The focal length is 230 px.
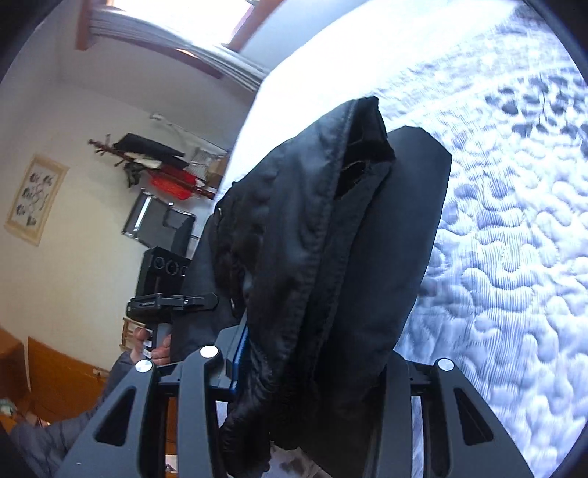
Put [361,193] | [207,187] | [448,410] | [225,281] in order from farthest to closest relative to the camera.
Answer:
1. [207,187]
2. [225,281]
3. [361,193]
4. [448,410]

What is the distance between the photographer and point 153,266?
22.8 cm

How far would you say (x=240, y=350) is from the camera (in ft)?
0.275

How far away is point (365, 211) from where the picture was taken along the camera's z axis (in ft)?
0.261

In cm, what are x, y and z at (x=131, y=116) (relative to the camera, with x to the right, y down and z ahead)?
(-187.2, -154.2, 174.1)

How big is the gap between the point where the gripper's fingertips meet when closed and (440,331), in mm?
109

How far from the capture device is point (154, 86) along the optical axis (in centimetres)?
155.5

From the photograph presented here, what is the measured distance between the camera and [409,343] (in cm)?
15.0

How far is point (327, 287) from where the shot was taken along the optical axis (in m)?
0.075

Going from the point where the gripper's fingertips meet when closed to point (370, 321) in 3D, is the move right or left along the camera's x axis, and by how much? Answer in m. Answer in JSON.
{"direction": "right", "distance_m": 0.025}

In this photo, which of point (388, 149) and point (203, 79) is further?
point (203, 79)

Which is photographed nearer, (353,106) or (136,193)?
(353,106)

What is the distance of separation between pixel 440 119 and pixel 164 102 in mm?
2663

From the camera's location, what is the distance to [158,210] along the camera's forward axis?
1607mm

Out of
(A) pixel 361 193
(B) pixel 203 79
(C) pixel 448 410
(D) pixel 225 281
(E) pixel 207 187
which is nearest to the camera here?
(C) pixel 448 410

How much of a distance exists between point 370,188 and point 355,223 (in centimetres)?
1.6

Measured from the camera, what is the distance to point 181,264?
10.34 inches

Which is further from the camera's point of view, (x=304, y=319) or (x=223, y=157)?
(x=223, y=157)

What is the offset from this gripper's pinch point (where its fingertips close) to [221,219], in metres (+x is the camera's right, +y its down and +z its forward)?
(-0.068, -0.065, 0.071)

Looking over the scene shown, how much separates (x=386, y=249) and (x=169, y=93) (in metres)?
2.658

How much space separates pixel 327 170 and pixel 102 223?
2.433 meters

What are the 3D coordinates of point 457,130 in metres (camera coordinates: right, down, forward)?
(0.177, -0.130, 0.171)

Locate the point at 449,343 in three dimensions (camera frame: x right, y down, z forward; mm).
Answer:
(111, 67, 124)

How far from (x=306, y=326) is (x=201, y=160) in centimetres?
255.7

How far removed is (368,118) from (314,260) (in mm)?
68

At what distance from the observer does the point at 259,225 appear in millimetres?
121

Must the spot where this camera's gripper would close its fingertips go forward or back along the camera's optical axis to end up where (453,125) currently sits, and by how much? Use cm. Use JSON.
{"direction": "forward", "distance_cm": 4.7}
